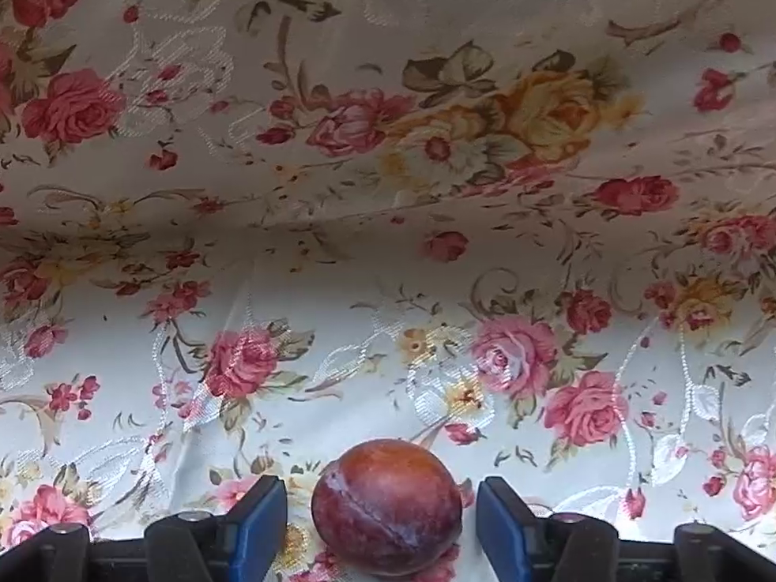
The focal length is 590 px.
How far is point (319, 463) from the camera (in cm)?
16.9
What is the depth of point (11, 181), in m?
0.143
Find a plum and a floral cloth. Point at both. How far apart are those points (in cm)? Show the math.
Plum: at (387, 508), depth ≈ 14.1 cm
Floral cloth: at (163, 174), depth ≈ 15.3 cm
Difference across the image ≈ 10.9 cm
Depth difference = 15.3 - 14.1 = 1.2 cm
Straight-line distance = √(difference across the image² + depth difference²) = √(10.9² + 1.2²) = 11.0 cm
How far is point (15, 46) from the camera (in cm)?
9.9
